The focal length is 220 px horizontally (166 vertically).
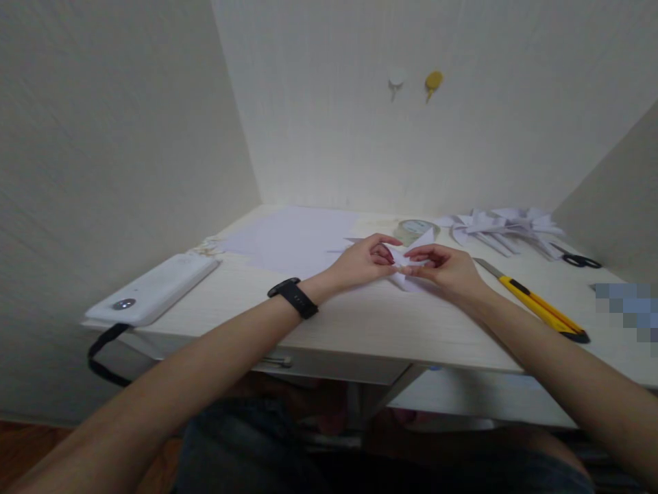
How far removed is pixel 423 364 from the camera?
250 mm

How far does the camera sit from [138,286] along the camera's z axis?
30.8 centimetres

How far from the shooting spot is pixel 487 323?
0.814 ft

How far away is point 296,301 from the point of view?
0.251 metres

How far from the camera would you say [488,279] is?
360mm

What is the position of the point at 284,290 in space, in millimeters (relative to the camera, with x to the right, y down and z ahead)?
(-50, 67, 257)

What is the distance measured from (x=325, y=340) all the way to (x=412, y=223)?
1.195 ft

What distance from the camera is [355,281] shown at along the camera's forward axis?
0.263m

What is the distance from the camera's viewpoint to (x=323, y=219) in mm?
589

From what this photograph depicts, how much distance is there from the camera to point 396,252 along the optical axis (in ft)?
1.061

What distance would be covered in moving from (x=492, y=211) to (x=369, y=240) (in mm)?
410

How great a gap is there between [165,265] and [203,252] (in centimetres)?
7.6

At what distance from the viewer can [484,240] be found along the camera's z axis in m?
0.466

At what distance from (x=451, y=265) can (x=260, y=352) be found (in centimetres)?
26.0

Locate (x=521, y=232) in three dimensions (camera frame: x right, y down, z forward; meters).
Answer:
(0.442, -0.045, 0.451)

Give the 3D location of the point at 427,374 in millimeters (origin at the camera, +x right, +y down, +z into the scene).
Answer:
(228, 394, 473)

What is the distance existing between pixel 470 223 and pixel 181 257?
0.592m
